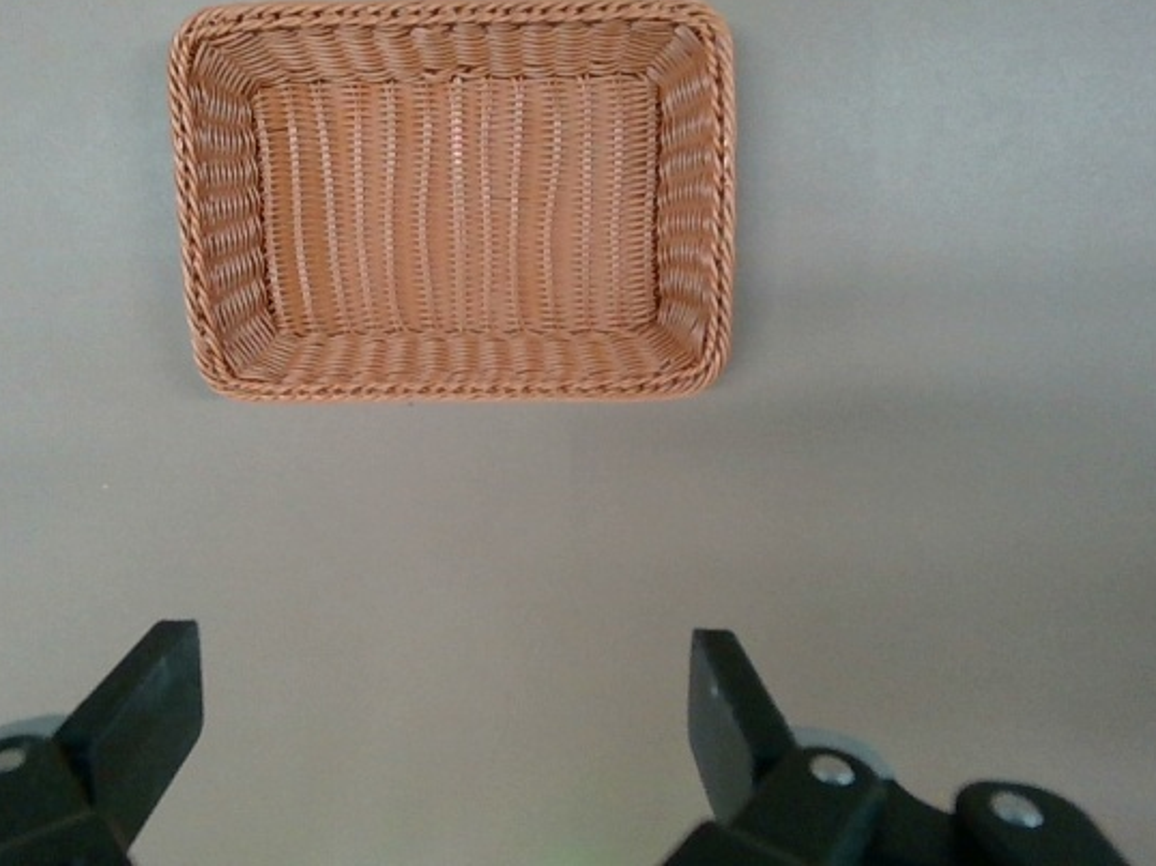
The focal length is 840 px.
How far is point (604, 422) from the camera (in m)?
0.603
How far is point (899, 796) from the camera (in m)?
0.106
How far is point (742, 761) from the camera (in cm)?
11.6
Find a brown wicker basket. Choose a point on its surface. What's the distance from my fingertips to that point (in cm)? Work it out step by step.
Where the fingertips would meet: pixel (446, 674), depth ~ 16.4 cm
Brown wicker basket: pixel (452, 26), depth ~ 50.7 cm
Forward = object depth - fingertip depth = 50.7 - 16.4 = 34.3 cm
Right of the fingertips ~ -1.8 cm
Down from the fingertips ~ -26.5 cm
Straight-line distance = sqrt(forward**2 + right**2 + down**2) = sqrt(34.3**2 + (-1.8)**2 + (-26.5)**2) = 43.4 cm
